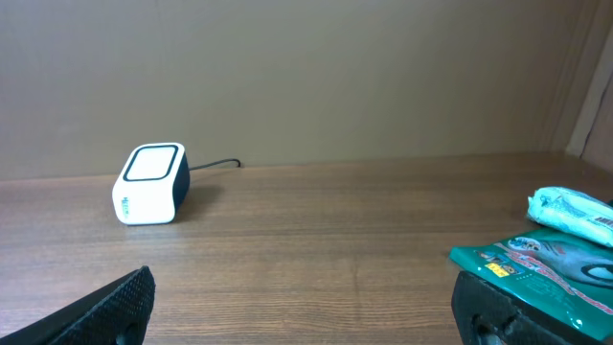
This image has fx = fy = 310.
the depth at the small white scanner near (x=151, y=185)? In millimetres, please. ~451 millimetres
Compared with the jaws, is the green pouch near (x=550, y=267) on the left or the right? Right
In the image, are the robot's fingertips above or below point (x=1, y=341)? Above
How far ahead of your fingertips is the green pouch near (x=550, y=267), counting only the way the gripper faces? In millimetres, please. ~192 millimetres
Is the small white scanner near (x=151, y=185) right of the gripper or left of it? Left
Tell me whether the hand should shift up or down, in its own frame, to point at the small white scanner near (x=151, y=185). Down
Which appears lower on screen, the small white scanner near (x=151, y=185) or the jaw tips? The jaw tips
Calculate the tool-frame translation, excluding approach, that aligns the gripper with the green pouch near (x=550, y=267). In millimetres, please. 268 millimetres right and 164 millimetres down
